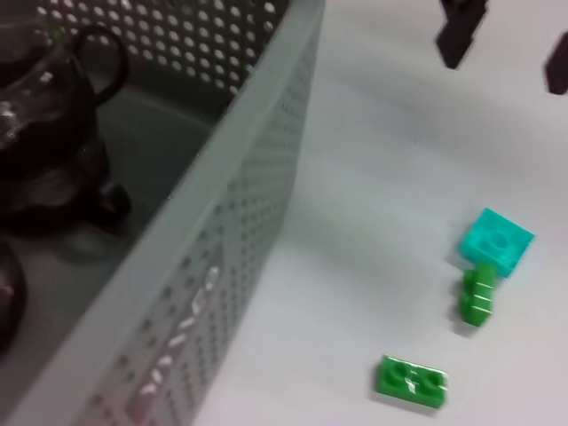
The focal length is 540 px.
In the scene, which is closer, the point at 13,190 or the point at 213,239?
the point at 213,239

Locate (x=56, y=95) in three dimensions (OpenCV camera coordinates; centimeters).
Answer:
(-10.1, -5.5, 24.9)

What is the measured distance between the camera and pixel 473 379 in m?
0.272

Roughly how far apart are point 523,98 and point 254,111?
0.321m

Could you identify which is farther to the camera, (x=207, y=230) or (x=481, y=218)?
(x=481, y=218)

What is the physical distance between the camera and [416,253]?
0.314m

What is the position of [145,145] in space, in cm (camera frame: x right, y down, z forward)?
(-8.4, -4.5, 34.3)

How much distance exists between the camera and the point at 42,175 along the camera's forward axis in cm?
26.4

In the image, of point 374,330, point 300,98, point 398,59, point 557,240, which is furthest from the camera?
point 398,59

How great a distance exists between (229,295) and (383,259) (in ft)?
0.408

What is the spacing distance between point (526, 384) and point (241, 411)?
0.467 ft

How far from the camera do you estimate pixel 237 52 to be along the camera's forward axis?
0.306 m

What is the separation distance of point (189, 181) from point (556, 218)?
0.929ft

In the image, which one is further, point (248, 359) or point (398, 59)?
point (398, 59)

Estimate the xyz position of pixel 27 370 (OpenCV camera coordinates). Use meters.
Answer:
(-0.117, 0.072, 0.256)

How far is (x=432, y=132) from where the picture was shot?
0.375 metres

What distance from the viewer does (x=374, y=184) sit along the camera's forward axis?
0.343 m

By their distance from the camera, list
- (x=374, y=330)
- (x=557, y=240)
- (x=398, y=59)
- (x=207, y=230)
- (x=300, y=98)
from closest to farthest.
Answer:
(x=207, y=230), (x=300, y=98), (x=374, y=330), (x=557, y=240), (x=398, y=59)

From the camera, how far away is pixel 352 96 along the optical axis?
0.390 metres

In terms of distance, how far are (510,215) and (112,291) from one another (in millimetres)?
287

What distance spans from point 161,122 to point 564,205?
263 millimetres

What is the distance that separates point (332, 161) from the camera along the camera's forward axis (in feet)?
1.154

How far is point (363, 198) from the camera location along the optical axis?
1.100 ft
